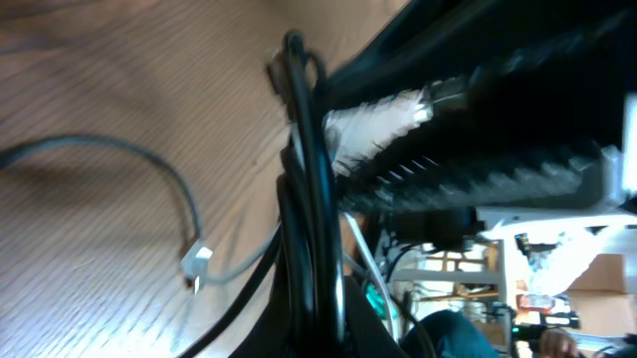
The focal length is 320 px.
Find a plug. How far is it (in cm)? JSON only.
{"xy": [195, 260], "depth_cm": 26.3}
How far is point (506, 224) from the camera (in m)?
0.396
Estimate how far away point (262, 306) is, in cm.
31.2
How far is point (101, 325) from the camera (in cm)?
20.2
